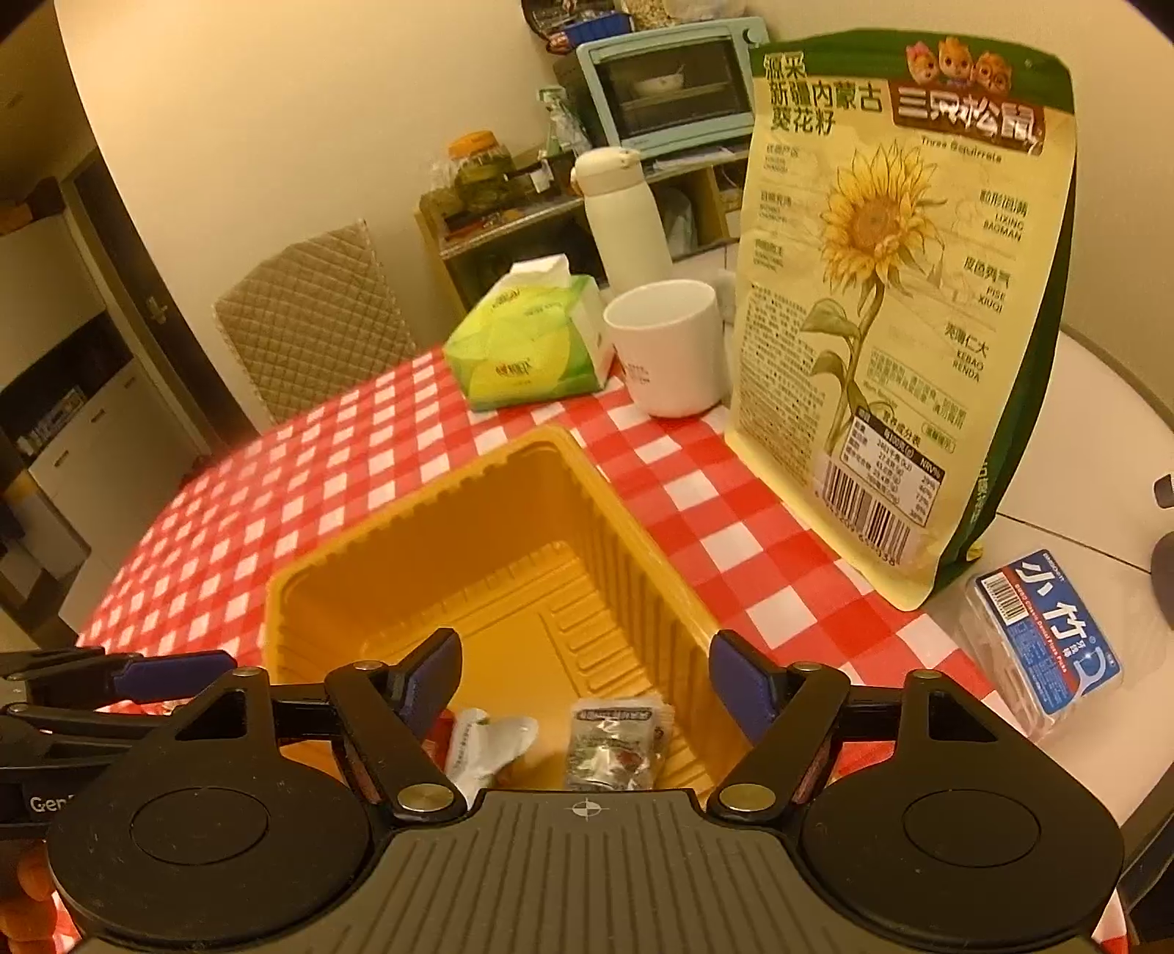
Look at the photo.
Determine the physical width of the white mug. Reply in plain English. 7.5cm, roughly.
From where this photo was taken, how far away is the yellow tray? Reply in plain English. Roughly 35.0cm from the viewpoint.
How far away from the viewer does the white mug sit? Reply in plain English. It's roughly 35.0cm from the lens.
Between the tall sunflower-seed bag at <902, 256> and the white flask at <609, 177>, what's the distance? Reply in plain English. Around 33.6cm.
